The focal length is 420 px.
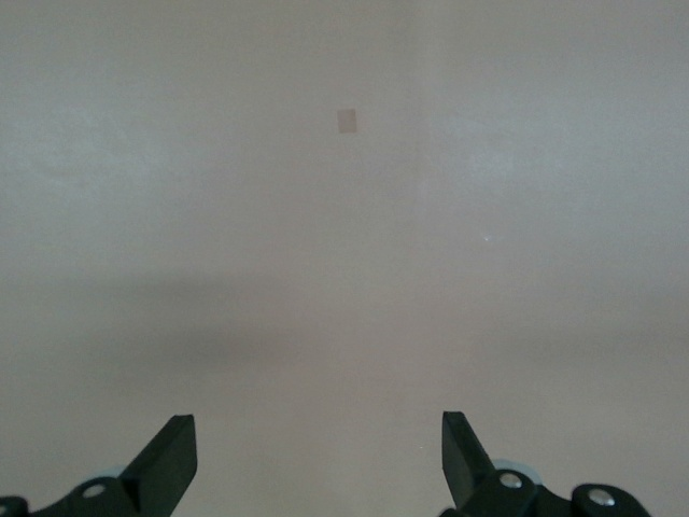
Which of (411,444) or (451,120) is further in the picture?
(411,444)

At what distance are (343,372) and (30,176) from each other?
0.499 meters

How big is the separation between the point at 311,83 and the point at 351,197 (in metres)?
0.155

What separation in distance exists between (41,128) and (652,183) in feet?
2.685

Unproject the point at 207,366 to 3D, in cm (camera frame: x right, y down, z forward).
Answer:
(-19.9, 14.7, 59.0)

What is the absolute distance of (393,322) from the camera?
1.918ft

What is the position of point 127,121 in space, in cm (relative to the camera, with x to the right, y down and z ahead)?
(-28.9, -18.6, 54.3)

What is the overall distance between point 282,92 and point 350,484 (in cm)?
56.4

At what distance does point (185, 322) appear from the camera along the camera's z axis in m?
0.581

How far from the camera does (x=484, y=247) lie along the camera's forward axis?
571 millimetres

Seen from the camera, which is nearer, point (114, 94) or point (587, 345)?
point (114, 94)

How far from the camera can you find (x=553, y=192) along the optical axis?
1.841ft

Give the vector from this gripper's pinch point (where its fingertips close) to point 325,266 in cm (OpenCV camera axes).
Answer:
(-2.0, -5.8, 40.8)

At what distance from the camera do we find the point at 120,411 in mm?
597

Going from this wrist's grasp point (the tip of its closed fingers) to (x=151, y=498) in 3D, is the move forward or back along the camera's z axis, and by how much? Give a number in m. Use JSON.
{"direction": "back", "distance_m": 0.047}

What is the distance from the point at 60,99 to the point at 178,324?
331 mm

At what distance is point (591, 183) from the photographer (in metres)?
0.560

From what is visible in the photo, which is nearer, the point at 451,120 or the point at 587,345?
the point at 451,120

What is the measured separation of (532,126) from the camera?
0.549 meters

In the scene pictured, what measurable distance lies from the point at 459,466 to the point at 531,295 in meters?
0.507

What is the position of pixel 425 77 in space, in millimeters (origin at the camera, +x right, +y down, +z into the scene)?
(101, -242, 539)

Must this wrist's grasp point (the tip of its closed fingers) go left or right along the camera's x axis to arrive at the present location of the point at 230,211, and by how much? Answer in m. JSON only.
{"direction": "left", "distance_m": 0.147}

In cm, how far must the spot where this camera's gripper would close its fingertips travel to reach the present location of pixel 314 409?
46.3

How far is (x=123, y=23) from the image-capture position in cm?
52.6

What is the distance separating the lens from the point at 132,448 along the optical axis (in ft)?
1.985
